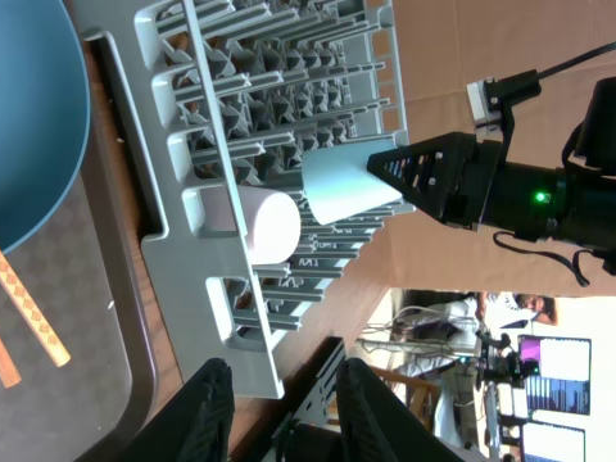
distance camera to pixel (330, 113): 59.7 centimeters
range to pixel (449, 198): 33.6 centimeters
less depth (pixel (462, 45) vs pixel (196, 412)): pixel (196, 412)
